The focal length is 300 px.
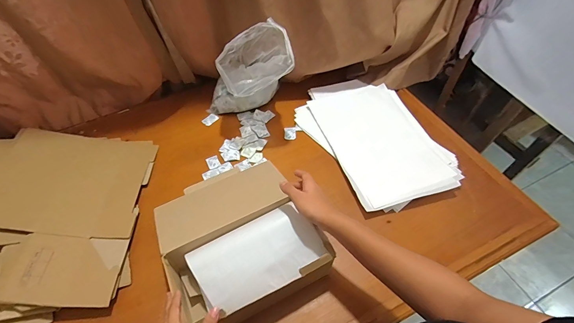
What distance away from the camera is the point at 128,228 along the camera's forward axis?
0.60 metres

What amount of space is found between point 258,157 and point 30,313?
0.54 m

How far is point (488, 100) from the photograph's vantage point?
4.886 ft

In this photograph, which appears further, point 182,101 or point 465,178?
point 182,101

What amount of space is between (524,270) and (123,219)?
1.63 metres

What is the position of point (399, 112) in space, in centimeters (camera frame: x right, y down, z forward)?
(29.7, -12.9, 82.2)

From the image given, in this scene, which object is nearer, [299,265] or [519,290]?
[299,265]

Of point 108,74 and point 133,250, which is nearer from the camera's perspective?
point 133,250

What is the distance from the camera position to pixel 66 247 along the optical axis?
1.822 feet

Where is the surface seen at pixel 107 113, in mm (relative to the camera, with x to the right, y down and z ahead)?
(-527, -139, 847)

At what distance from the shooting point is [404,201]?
2.203 feet

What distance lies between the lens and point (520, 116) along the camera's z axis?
1.43 m

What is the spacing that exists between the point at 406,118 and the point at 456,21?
0.31m

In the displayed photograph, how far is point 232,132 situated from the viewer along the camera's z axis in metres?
0.79

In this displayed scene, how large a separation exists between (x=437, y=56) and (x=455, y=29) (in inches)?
3.13

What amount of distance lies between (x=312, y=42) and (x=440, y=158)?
41.3cm

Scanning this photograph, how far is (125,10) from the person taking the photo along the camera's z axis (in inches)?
25.36

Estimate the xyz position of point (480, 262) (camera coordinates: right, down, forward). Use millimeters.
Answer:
(386, 203, 614)

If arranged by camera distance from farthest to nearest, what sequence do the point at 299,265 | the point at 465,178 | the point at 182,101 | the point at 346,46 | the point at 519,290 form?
the point at 519,290, the point at 182,101, the point at 346,46, the point at 465,178, the point at 299,265

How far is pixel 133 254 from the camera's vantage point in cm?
58.4

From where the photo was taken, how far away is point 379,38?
78.5 cm

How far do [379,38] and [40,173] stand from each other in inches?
34.16

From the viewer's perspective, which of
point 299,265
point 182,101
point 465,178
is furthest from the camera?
point 182,101
